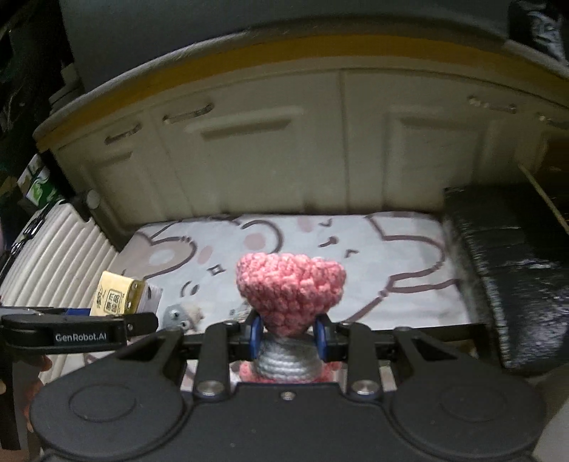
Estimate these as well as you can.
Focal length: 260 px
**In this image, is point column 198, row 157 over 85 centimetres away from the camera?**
no

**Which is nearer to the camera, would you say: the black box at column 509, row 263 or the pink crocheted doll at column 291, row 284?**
the pink crocheted doll

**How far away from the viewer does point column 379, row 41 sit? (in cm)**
Roughly 25.9 centimetres.

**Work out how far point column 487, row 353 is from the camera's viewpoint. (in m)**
Depth: 0.240 metres.

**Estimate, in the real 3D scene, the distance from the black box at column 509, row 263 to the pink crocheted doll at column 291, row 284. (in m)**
roughly 0.368 metres

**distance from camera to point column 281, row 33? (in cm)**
Maybe 26.5 centimetres.

